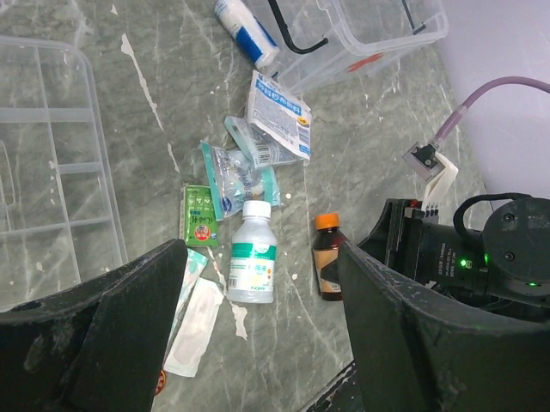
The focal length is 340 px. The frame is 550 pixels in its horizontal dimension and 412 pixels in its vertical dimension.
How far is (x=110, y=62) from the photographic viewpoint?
1.028ft

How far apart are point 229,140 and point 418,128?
36.9 cm

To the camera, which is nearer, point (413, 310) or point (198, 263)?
point (413, 310)

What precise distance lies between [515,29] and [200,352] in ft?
2.46

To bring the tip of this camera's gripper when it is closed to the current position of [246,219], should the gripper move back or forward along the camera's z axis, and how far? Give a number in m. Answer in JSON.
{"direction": "forward", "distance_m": 0.190}

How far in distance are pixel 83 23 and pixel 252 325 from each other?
0.33m

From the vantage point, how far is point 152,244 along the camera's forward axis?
0.31 m

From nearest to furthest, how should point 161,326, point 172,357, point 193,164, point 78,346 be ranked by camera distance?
point 78,346 < point 161,326 < point 172,357 < point 193,164

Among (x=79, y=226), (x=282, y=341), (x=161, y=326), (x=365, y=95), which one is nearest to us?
(x=161, y=326)

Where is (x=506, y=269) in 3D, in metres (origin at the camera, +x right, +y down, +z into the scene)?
(0.158, 0.041, 0.226)

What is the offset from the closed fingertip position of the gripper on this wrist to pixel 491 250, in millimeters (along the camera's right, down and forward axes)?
(152, 11, 85)

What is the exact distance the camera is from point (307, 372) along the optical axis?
1.254 ft

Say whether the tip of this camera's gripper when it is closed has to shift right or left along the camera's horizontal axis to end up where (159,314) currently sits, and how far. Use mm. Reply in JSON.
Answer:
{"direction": "left", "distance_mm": 42}

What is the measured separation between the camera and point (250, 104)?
34.7 centimetres

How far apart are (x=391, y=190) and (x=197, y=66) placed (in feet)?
1.07

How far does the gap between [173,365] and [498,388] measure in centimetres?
30.2

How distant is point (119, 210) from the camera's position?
0.979 feet

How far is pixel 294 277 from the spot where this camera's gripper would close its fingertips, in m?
0.25

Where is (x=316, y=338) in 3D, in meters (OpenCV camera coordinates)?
(0.050, 0.154, 0.396)

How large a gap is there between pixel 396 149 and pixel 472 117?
0.991ft

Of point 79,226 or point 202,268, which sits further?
point 202,268

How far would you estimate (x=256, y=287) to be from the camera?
313 millimetres

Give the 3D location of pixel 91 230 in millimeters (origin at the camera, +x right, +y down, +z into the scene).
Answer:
(-155, 19, 284)

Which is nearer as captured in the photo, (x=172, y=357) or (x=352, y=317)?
(x=352, y=317)

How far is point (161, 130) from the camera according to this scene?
1.084ft

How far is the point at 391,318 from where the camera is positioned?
0.08m

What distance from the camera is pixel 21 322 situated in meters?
0.06
